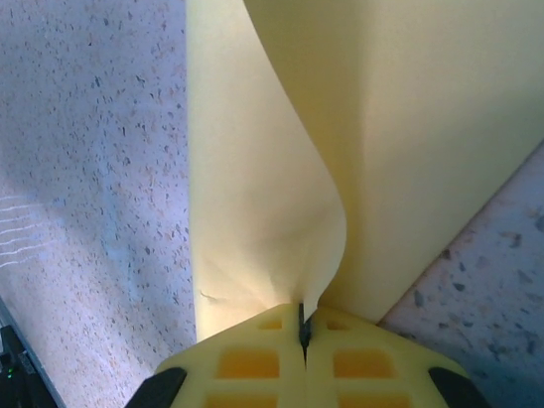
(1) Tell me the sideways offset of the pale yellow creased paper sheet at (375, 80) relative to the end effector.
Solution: Right: 0.5 inches.
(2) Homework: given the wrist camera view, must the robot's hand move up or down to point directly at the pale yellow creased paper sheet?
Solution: Up.
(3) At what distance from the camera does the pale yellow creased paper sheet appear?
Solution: 2.8 inches.
